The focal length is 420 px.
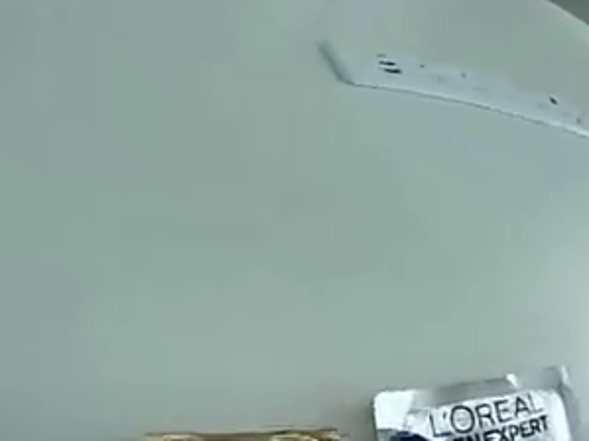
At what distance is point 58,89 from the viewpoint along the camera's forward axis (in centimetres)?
21.2

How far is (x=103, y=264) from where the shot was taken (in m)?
0.151

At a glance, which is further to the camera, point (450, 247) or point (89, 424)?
point (450, 247)

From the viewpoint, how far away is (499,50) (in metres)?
0.384

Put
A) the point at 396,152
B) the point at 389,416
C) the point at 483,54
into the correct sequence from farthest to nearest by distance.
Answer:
1. the point at 483,54
2. the point at 396,152
3. the point at 389,416

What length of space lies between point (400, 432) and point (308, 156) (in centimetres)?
13.4

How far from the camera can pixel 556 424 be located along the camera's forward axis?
14.8 cm

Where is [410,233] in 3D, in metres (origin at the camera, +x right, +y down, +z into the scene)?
(0.055, 0.004, 0.193)

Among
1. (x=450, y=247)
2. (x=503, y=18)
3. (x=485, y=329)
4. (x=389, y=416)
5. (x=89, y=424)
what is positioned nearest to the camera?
(x=89, y=424)

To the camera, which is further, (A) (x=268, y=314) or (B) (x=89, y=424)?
(A) (x=268, y=314)

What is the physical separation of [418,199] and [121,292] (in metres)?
0.148

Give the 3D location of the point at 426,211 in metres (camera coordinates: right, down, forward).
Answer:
(0.066, -0.007, 0.204)

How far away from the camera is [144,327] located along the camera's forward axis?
140mm

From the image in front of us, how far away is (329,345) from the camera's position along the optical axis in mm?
151

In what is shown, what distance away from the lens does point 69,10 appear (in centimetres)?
27.7

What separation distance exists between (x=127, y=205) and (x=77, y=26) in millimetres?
191

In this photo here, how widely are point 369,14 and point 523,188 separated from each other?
0.673ft

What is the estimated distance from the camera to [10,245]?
14.8cm

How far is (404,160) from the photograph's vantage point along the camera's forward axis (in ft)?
0.735

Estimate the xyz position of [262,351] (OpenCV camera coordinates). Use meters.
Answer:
(-0.011, 0.047, 0.144)

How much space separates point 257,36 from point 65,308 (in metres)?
0.223

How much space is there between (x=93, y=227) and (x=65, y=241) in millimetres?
13

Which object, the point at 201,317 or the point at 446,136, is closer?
the point at 201,317
